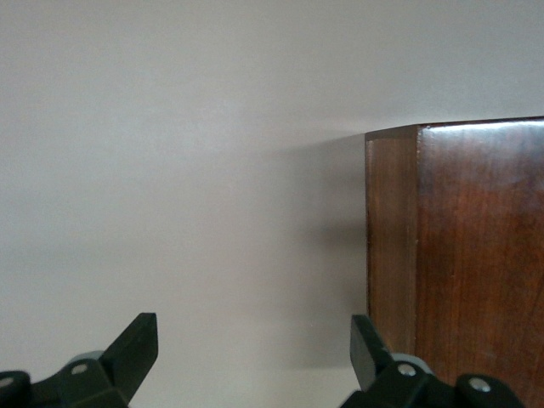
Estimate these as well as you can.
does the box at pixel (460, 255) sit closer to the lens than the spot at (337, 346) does yep
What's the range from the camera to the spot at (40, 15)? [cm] 50.2 cm
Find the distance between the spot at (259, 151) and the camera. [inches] 20.7 in
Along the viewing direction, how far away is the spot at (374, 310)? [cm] 52.9 cm
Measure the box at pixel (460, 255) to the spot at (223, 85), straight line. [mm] 400 mm
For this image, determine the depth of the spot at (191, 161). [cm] 53.4 cm
